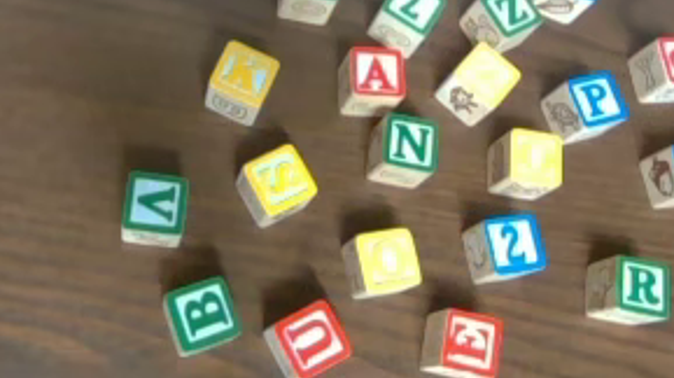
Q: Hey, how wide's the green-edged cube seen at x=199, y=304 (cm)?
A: 3.1 cm.
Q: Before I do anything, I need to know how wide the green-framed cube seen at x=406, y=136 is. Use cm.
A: 3.8 cm.
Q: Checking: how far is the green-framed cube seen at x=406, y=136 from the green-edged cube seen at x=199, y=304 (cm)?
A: 14.3 cm.
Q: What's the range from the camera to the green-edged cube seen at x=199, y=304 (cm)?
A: 36.6 cm.
